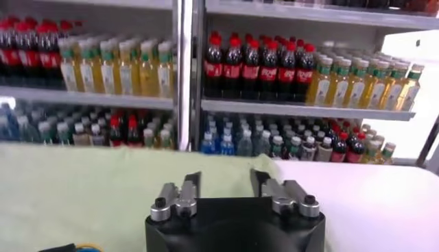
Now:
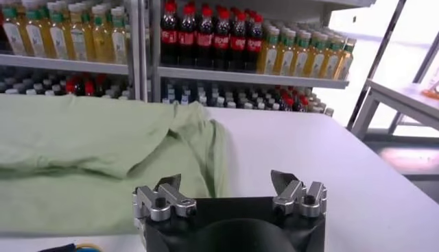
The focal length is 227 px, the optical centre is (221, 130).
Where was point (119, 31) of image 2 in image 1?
[165, 66]
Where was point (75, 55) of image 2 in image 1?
[122, 90]
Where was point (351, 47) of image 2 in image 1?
[417, 74]
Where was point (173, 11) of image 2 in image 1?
[219, 44]
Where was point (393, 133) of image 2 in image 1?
out of view
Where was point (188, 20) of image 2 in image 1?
[235, 53]
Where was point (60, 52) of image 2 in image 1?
[108, 88]
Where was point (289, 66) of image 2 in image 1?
[343, 97]
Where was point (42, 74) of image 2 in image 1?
[89, 108]
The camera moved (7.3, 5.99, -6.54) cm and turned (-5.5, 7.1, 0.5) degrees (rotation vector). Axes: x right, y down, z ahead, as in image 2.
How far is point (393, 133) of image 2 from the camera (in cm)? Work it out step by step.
In image 1: out of view, so can't triangulate
Estimated depth: about 208.5 cm
